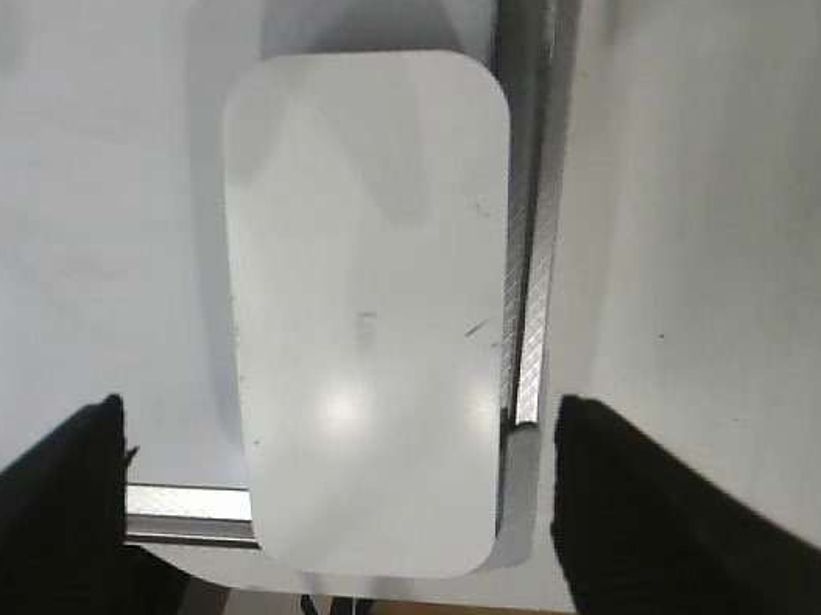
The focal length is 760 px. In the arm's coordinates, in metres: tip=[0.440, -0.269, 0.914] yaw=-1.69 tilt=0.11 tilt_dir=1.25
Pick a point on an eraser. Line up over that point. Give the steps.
Eraser: at (368, 313)
Where the gripper would land: (358, 304)
Offset right in the image ≈ 0.002 m
Offset up in the image ≈ -0.002 m
Image right, in the arm's axes = (cos(yaw), sin(yaw)) = (cos(-1.69), sin(-1.69)) = (-0.119, -0.993)
Image up, in the arm's axes = (-sin(yaw), cos(yaw)) = (0.993, -0.119)
Move = offset right · image right + offset up · image up = 0.002 · (-0.119, -0.993) + (-0.002) · (0.993, -0.119) = (-0.002, -0.002) m
Target = tip + move = (0.440, -0.269) + (-0.002, -0.002) = (0.438, -0.271) m
Length of the move = √((-0.002)² + (-0.002)²) = 0.003 m
Already lined up (within 0.02 m)? 0.003 < 0.02, so yes
